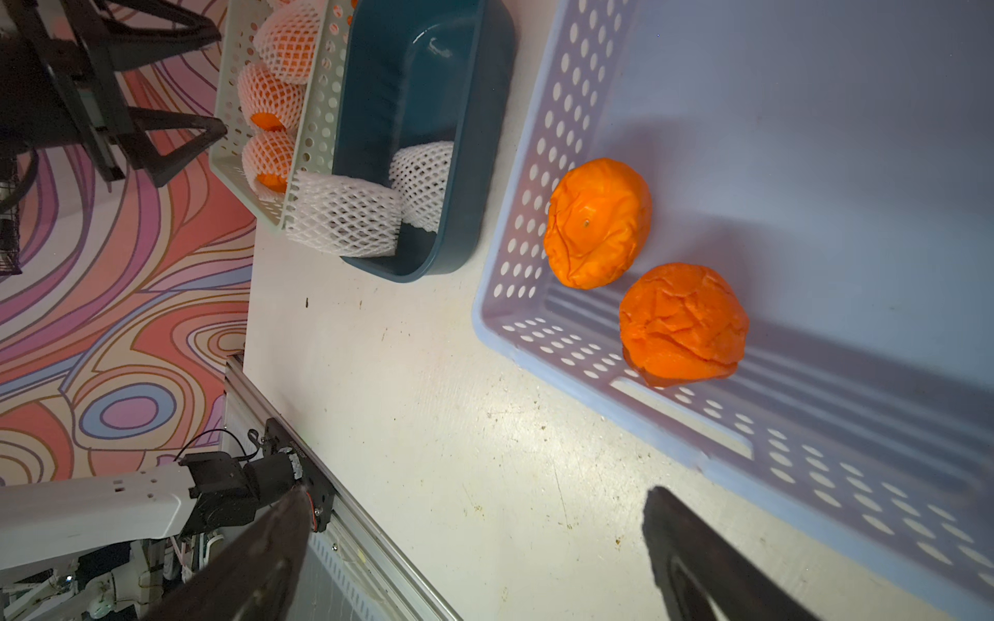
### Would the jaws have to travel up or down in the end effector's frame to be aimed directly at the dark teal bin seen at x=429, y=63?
You'd move up.

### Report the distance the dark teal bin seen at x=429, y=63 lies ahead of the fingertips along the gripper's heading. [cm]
Estimated 36.5 cm.

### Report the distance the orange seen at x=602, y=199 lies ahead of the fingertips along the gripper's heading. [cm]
Estimated 15.5 cm.

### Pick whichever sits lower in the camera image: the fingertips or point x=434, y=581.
In the camera image, point x=434, y=581 appears lower than the fingertips.

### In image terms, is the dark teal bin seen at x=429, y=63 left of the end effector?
yep

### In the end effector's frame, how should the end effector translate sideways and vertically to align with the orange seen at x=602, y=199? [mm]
Shift 72 mm right and 50 mm up.

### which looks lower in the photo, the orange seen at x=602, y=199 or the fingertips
In the photo, the fingertips appear lower than the orange seen at x=602, y=199.

